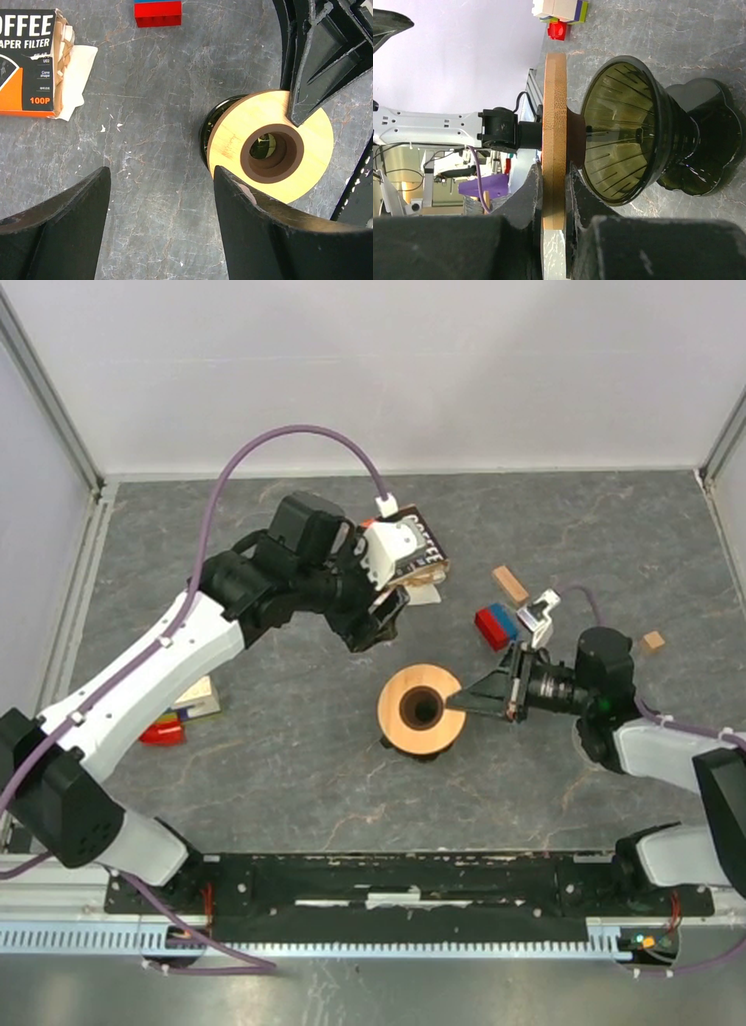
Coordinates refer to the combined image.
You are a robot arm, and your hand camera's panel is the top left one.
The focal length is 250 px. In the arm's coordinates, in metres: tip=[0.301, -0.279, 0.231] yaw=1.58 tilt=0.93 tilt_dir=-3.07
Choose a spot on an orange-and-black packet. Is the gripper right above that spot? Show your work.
Orange-and-black packet: at (6, 61)
Where the gripper would land: (174, 160)
Offset right in the picture ≈ -0.211 m
Offset up in the picture ≈ 0.129 m
Picture right, in the arm's axes = (cos(yaw), sin(yaw)) = (cos(1.58), sin(1.58)) = (-0.009, 1.000)
Picture up, in the arm's axes = (-sin(yaw), cos(yaw)) = (-1.000, -0.009)
Move = offset right × picture right + offset up × picture up = -0.211 × (-0.009, 1.000) + 0.129 × (-1.000, -0.009) = (-0.127, -0.212) m
Target = tip + move = (0.301, -0.279) + (-0.127, -0.212) = (0.174, -0.491) m
Distance to move = √((-0.127)² + (-0.212)²) = 0.247 m
Lined up (within 0.02 m)? 0.247 ≥ 0.02, so no
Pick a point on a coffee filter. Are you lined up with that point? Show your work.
Coffee filter: at (79, 73)
Where the gripper would land: (174, 160)
Offset right in the picture ≈ -0.136 m
Offset up in the picture ≈ 0.126 m
Picture right, in the arm's axes = (cos(yaw), sin(yaw)) = (cos(1.58), sin(1.58)) = (-0.009, 1.000)
Picture up, in the arm's axes = (-sin(yaw), cos(yaw)) = (-1.000, -0.009)
Move = offset right × picture right + offset up × picture up = -0.136 × (-0.009, 1.000) + 0.126 × (-1.000, -0.009) = (-0.125, -0.137) m
Target = tip + move = (0.301, -0.279) + (-0.125, -0.137) = (0.176, -0.416) m
Distance to move = √((-0.125)² + (-0.137)²) = 0.185 m
Lined up (within 0.02 m)? 0.185 ≥ 0.02, so no
